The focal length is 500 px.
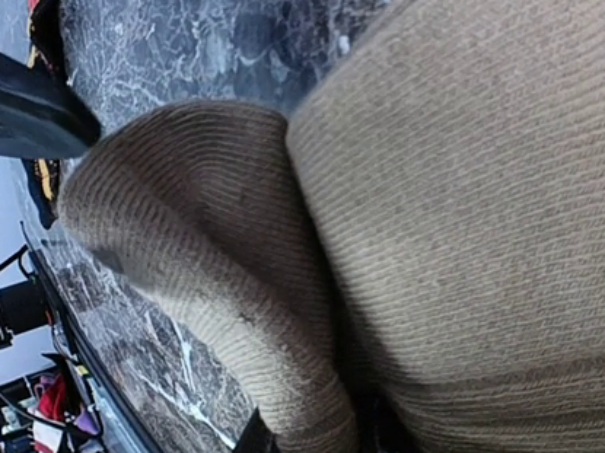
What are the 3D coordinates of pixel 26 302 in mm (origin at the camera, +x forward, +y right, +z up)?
(557, -343, -100)

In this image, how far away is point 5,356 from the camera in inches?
27.75

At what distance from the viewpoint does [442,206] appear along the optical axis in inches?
2.38

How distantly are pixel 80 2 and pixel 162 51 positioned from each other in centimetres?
9.0

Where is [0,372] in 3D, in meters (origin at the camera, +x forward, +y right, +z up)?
(0.705, -0.498, -0.251)

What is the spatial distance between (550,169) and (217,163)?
0.051 metres

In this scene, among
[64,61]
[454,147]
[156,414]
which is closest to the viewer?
[454,147]

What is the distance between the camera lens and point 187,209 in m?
0.077

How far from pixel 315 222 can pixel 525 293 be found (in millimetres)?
36

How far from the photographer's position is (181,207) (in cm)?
7.6

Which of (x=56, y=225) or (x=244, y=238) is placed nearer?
(x=244, y=238)

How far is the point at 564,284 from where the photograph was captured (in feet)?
0.167

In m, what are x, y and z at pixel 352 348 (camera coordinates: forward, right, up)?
(0.083, 0.008, -0.021)

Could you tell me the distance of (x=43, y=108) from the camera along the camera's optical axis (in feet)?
0.221

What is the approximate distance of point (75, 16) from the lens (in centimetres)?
19.7

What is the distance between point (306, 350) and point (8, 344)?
0.602 metres

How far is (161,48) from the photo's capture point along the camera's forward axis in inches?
5.21

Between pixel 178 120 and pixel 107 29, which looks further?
pixel 107 29

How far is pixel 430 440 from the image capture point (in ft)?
0.241

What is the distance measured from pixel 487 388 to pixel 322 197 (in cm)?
3.7

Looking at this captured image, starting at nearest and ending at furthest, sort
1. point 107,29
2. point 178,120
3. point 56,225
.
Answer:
point 178,120 < point 107,29 < point 56,225

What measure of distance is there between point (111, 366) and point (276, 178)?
1.125 ft

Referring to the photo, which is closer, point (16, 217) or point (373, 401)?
point (373, 401)
